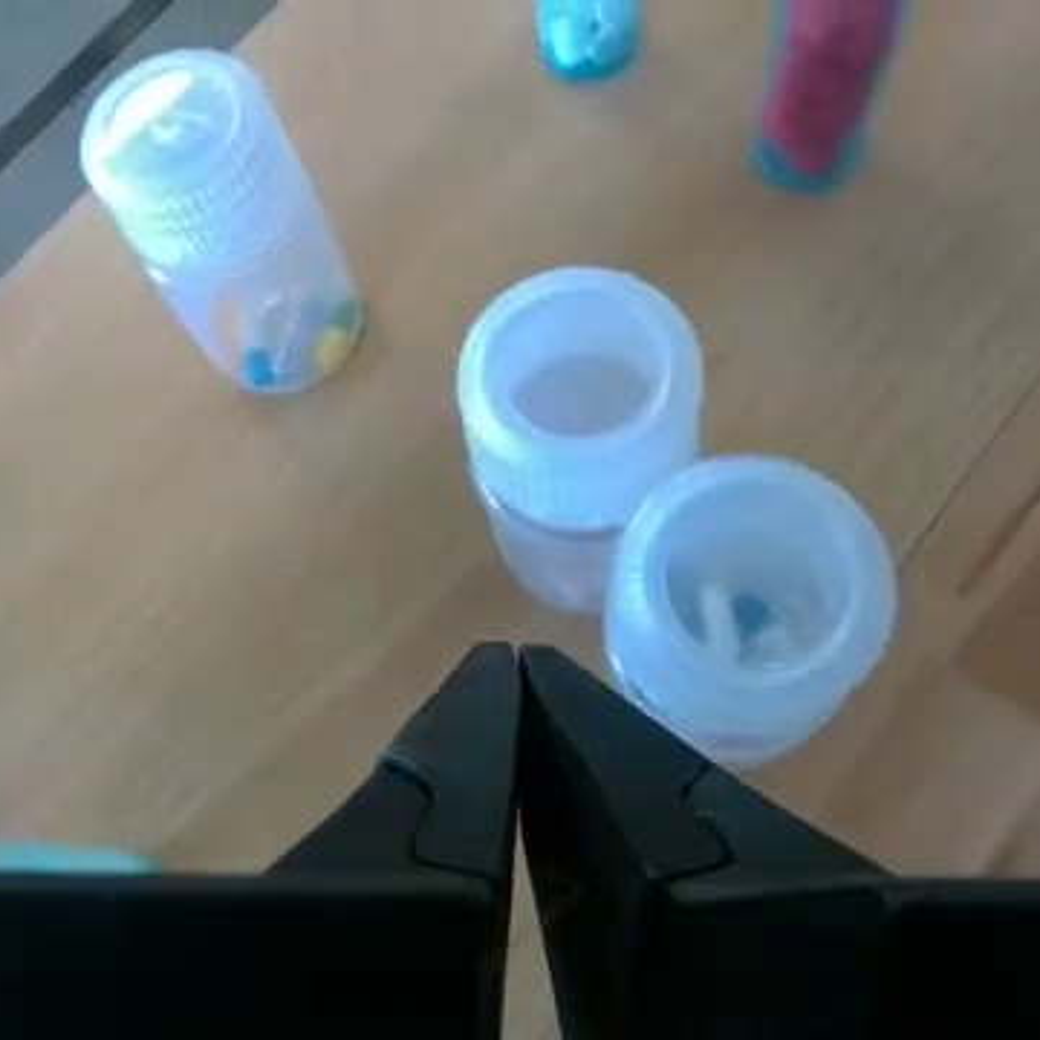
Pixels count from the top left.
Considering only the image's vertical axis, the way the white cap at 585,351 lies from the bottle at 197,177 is down.
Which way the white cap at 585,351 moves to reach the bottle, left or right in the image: left.
